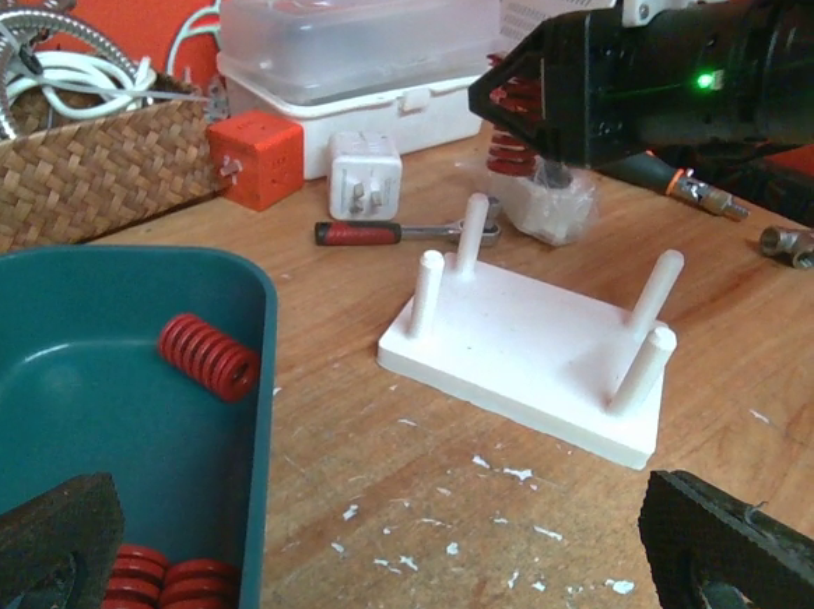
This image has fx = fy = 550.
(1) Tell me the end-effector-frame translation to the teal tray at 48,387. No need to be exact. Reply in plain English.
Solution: The TCP reaches the teal tray at 48,387 after a tool-frame translation of 18 cm to the left, 9 cm down and 17 cm forward.
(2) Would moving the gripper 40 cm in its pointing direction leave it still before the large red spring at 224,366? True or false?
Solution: False
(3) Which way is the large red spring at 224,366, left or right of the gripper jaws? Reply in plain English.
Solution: The large red spring at 224,366 is positioned to the gripper's left.
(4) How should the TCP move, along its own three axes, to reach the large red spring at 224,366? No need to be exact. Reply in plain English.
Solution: The fingertips will meet the large red spring at 224,366 after a gripper-frame move of 8 cm to the left, 8 cm down and 17 cm forward.
